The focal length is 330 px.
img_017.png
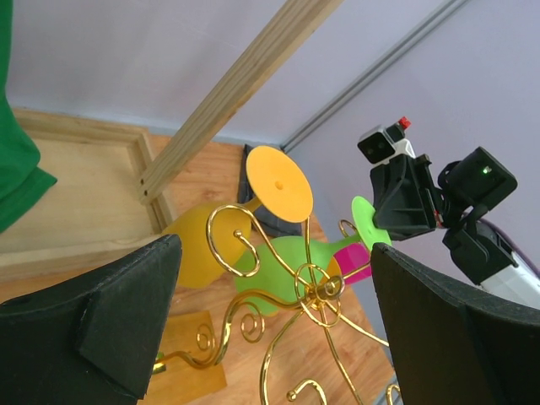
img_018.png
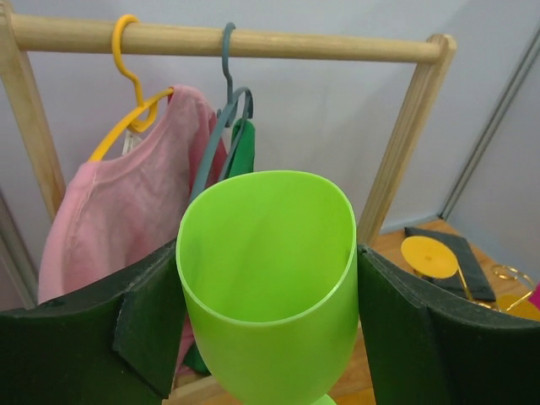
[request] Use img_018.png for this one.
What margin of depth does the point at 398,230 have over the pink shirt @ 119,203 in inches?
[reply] About 28.1 inches.
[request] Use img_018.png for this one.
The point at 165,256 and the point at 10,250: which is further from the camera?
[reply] The point at 10,250.
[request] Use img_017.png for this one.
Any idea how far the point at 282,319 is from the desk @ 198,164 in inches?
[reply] About 15.2 inches.
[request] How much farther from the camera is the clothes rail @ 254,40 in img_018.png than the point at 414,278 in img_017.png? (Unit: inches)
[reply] 9.9 inches.
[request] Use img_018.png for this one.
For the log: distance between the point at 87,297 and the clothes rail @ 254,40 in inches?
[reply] About 13.4 inches.
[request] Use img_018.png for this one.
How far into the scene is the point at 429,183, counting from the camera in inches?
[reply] About 41.0 inches.
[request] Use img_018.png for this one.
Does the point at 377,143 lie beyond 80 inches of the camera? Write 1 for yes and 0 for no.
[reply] 0
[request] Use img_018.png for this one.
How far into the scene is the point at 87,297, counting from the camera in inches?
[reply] About 3.1 inches.
